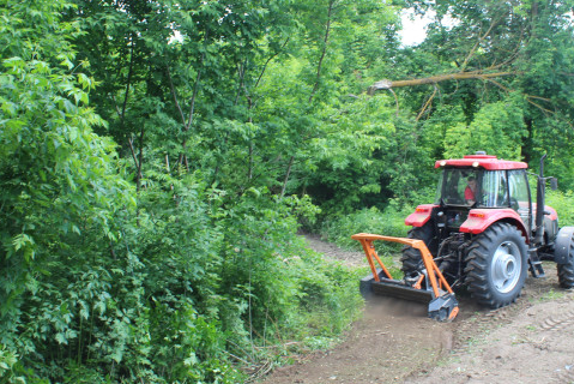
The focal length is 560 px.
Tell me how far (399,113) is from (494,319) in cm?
989

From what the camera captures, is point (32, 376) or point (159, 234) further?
point (159, 234)

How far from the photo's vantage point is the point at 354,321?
7152 millimetres

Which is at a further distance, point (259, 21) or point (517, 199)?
point (517, 199)

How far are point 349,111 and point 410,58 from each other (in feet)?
24.0

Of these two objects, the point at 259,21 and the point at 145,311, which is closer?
the point at 145,311

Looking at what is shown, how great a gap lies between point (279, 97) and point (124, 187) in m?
3.77

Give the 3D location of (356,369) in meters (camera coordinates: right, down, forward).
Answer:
(0.71, 1.79, 5.63)

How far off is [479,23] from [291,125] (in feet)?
37.2

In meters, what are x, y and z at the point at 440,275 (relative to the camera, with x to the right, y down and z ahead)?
(1.98, 1.08, 7.12)

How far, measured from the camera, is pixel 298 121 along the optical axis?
7.50 m

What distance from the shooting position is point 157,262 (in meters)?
5.33

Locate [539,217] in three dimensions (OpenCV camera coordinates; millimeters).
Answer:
(3896, 397, 8427)

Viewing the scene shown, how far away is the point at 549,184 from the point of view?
7.82 meters

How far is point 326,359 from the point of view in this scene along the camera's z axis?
5.93 m

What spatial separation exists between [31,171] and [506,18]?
50.1 feet

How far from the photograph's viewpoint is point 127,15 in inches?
243

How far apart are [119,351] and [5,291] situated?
105 cm

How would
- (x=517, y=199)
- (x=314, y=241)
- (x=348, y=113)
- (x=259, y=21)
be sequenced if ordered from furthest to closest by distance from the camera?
1. (x=314, y=241)
2. (x=348, y=113)
3. (x=517, y=199)
4. (x=259, y=21)

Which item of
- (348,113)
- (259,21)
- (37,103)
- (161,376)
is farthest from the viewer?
(348,113)

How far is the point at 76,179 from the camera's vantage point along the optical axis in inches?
161

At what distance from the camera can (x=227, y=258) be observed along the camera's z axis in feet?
19.9

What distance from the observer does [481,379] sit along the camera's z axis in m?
5.10
